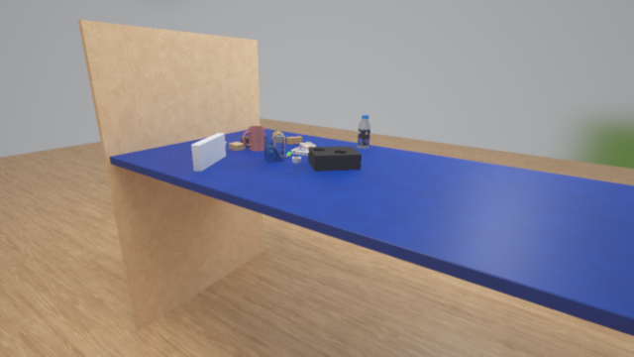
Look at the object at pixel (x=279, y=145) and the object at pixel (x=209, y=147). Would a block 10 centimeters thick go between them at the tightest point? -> yes
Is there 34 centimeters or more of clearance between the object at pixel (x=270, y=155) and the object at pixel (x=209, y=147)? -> no
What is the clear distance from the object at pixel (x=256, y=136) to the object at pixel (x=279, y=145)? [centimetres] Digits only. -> 10
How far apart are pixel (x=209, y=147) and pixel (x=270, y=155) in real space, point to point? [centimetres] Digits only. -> 21
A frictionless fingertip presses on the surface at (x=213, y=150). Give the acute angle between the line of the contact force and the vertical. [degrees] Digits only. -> 90
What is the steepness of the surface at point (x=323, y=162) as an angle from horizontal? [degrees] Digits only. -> 90
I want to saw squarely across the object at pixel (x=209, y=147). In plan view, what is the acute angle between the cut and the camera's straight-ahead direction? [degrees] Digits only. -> 82
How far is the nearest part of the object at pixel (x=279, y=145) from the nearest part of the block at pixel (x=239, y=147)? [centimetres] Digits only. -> 16
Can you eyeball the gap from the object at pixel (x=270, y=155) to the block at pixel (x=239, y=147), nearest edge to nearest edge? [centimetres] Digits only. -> 17
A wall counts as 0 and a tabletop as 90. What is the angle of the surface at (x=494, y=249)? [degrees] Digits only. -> 90
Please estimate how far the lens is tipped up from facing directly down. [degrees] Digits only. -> 71
